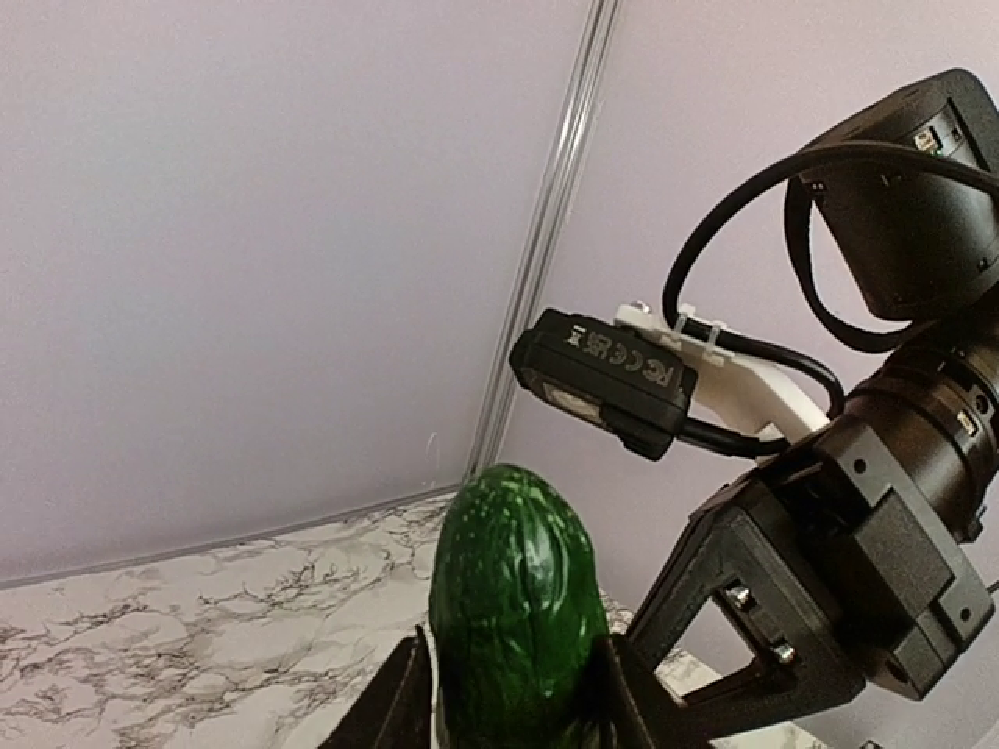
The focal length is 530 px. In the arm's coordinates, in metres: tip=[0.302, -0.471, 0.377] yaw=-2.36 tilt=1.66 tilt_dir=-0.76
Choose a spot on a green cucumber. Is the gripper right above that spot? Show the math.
Green cucumber: at (519, 617)
Going straight down, the gripper lands at: (514, 659)
Error right in the image ≈ -0.004 m
Error up in the image ≈ -0.009 m (measured parallel to the ground, though from here the point appears above the landing spot)
Image right, in the arm's axes = (cos(yaw), sin(yaw)) = (cos(-2.36), sin(-2.36)) = (-0.710, -0.704)
Image up, in the arm's axes = (-sin(yaw), cos(yaw)) = (0.704, -0.710)
Move = error right * image right + error up * image up = -0.004 * (-0.710, -0.704) + (-0.009) * (0.704, -0.710) = (-0.003, 0.009) m
New position = tip + move = (0.302, -0.471) + (-0.003, 0.009) = (0.299, -0.462) m
Distance to move = sqrt((-0.003)^2 + 0.009^2) = 0.009 m
Lined up (within 0.02 m)? 0.009 < 0.02, so yes
